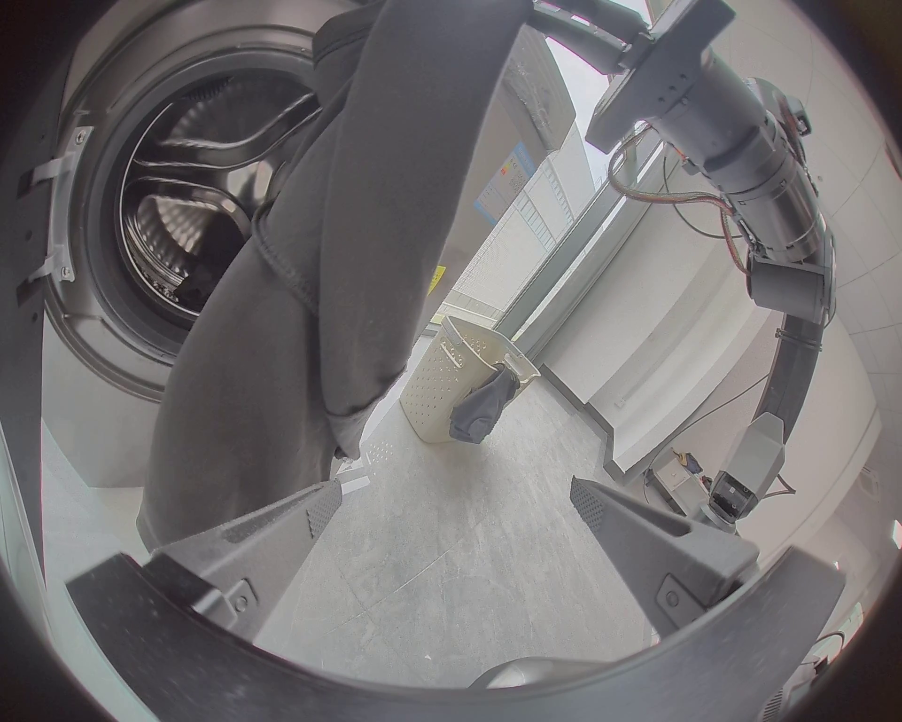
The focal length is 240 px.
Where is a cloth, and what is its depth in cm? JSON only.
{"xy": [474, 417], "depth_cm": 60.0}
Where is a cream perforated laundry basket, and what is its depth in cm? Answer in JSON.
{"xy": [462, 357], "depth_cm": 64.9}
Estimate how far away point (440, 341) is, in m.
0.704
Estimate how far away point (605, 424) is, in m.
2.269
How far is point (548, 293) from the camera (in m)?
1.927
